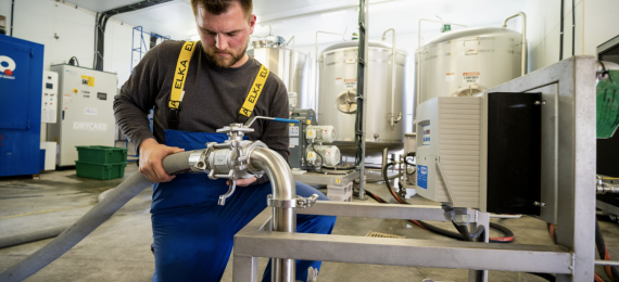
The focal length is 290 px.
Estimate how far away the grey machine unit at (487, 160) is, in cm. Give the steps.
Edge pixels: (416, 153), (540, 153)
Real span ≈ 29.8 cm
Span in pixels = 540 - 416 = 124 px
Distance from the camera = focal length × real span / span in pixels = 290 × 29.8 / 124 = 69.7 cm
